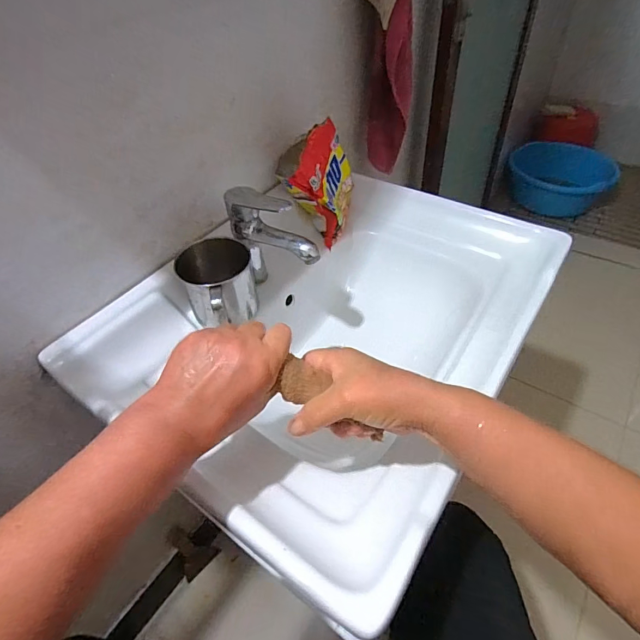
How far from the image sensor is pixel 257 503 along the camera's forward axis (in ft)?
1.349

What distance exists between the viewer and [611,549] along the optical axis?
27.2 cm

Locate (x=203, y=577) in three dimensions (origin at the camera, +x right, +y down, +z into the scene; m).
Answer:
(-0.282, 0.625, 1.011)

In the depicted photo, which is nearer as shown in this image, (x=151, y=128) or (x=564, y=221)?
(x=151, y=128)

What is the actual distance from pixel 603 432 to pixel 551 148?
54.09 inches

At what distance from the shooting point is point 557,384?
1.284m

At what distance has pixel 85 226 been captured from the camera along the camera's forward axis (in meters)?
0.505

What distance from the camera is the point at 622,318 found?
150.3 cm

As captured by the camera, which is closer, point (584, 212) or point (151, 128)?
point (151, 128)

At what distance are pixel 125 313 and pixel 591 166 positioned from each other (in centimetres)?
211.5

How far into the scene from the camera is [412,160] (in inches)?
44.15

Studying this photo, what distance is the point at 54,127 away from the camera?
43.8cm

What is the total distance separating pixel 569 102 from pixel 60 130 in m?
2.624

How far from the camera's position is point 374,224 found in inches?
29.38

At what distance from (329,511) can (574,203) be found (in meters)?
2.080

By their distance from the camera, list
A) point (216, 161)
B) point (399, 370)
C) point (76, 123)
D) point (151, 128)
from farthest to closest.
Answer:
point (216, 161) → point (151, 128) → point (76, 123) → point (399, 370)

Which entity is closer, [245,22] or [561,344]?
[245,22]

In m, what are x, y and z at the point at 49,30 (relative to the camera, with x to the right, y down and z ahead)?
(-0.264, -0.283, 0.401)

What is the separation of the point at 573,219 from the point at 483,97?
0.818 m

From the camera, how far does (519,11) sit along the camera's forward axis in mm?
1342

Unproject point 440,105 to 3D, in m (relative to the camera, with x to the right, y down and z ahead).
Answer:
(0.304, -0.543, 1.019)

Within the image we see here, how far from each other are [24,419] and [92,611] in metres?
0.524

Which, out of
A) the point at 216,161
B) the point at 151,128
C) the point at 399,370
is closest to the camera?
the point at 399,370
